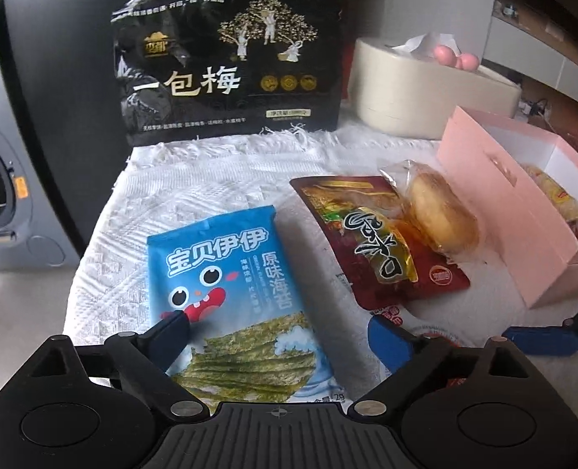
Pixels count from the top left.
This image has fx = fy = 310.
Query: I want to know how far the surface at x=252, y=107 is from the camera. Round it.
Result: 29 centimetres
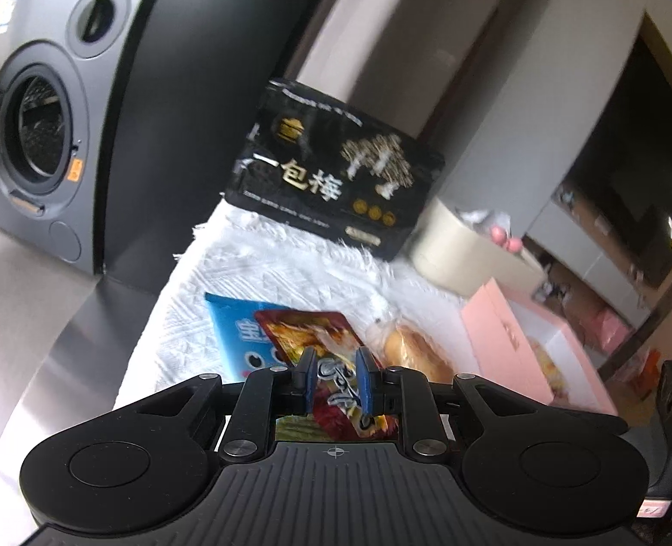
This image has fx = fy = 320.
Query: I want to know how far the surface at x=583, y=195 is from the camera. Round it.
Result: 118 centimetres
